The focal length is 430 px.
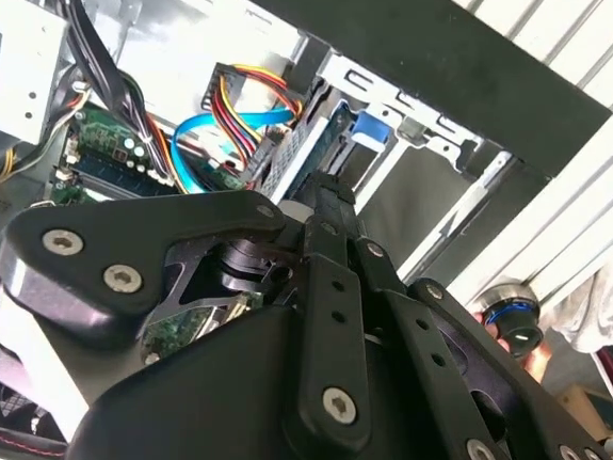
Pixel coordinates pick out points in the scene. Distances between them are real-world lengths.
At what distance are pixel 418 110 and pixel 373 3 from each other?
49 mm

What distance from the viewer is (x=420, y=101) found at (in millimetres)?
179

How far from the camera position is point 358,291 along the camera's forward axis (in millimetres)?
94

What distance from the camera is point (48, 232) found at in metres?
0.070

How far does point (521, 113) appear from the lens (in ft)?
0.588

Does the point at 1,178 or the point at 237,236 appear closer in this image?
the point at 237,236

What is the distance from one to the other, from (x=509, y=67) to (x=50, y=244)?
0.565ft

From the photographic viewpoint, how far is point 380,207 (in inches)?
13.47

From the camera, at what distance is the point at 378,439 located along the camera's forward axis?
0.070 metres

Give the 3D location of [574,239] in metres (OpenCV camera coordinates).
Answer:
(0.278, 0.010, 0.443)

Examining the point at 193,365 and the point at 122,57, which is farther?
the point at 122,57

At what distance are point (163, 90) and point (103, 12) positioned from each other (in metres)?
0.091

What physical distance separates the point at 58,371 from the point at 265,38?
5.56 inches

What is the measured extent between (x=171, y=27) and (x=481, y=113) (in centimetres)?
24.4

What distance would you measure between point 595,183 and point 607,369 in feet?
2.277

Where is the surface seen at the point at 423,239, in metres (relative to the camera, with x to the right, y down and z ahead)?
(0.062, 0.005, 0.225)

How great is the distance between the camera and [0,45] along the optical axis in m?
0.166

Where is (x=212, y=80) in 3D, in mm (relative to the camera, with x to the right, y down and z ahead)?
(-44, -69, 194)

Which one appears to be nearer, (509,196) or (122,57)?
(509,196)

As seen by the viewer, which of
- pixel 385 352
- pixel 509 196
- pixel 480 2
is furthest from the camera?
pixel 480 2

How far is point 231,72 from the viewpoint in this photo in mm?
194

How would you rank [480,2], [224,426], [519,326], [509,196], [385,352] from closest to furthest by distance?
1. [224,426]
2. [385,352]
3. [509,196]
4. [480,2]
5. [519,326]

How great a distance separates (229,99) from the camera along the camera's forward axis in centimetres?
20.0
